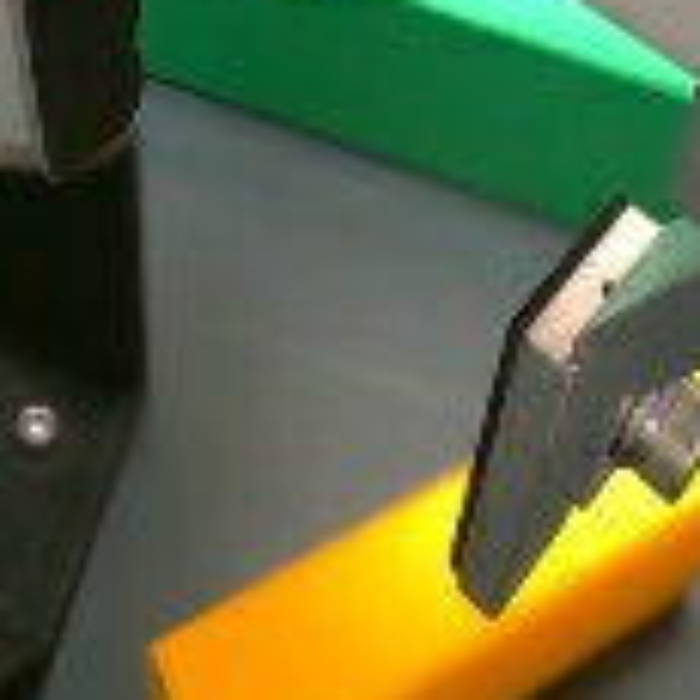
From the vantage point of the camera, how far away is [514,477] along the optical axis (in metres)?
0.13

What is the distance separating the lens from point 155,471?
0.27m

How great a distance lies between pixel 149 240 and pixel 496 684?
16.3 cm

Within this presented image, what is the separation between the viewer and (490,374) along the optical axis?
0.31 m

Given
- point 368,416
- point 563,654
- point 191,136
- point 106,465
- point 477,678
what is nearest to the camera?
point 477,678

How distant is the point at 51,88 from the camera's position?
16.9 centimetres

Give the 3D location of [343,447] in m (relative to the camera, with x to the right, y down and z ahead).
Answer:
(-0.002, 0.022, 0.286)

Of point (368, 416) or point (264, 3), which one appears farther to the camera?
point (264, 3)

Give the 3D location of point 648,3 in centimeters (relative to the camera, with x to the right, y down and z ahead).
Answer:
(2.1, -1.8, 7.4)

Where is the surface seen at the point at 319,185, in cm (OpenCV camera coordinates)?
(-1.1, -4.2, 34.0)

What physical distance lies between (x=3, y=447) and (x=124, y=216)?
2.52 inches

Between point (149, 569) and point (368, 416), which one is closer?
point (149, 569)

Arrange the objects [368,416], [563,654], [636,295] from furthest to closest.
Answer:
[368,416], [563,654], [636,295]

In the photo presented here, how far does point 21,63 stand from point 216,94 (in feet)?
0.63

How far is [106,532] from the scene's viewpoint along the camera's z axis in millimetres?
259

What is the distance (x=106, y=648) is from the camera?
0.24 m

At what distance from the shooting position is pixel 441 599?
0.681 ft

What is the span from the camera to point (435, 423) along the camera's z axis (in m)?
0.29

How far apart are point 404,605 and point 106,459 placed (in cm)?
10.1

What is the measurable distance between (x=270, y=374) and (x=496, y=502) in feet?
0.55

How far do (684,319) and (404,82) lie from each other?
0.763ft

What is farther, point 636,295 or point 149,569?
point 149,569

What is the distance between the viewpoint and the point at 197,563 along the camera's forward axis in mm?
259
